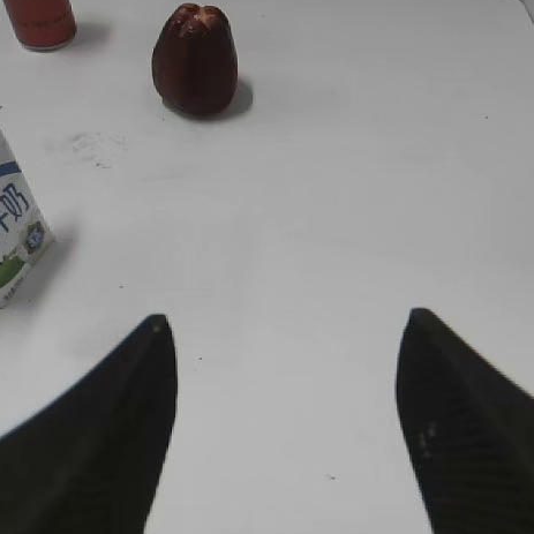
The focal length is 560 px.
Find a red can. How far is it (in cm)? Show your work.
Position in the image: (37, 9)
Opposite edges: (10, 21), (70, 4)
Size in pixels = sqrt((70 - 10)^2 + (21 - 4)^2) = 62 px
Actual size: about 5.2 cm
Distance from the camera = focal length * actual size / size in pixels = 560 * 5.2 / 62 = 47.0 cm
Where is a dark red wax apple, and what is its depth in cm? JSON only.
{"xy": [195, 59], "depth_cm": 39.4}
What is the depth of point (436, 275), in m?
0.341
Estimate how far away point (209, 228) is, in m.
0.369
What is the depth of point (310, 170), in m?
0.401
